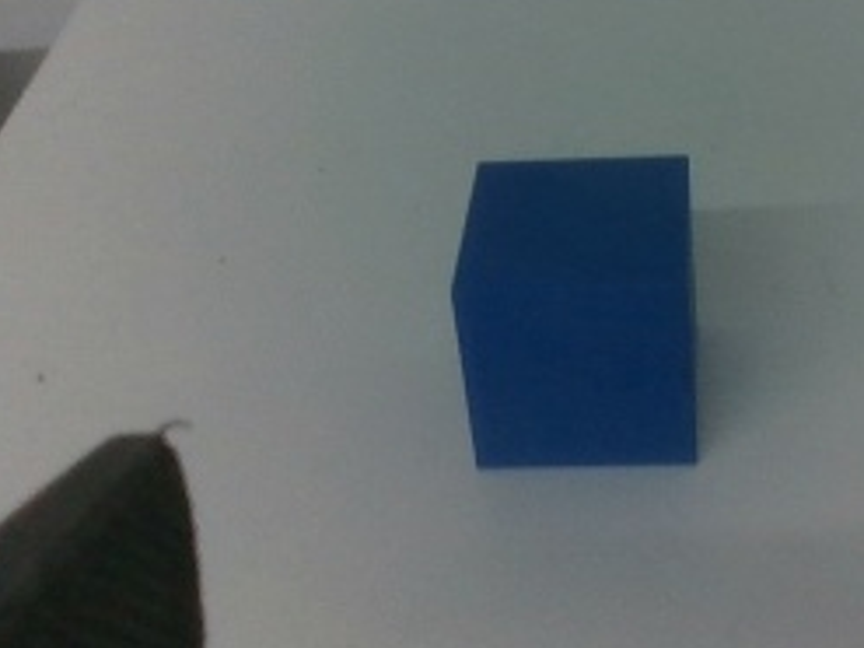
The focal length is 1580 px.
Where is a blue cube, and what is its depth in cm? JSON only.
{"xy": [575, 285], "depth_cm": 32.7}
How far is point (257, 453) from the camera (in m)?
0.366
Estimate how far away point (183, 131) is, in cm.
49.1
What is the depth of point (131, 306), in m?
0.415
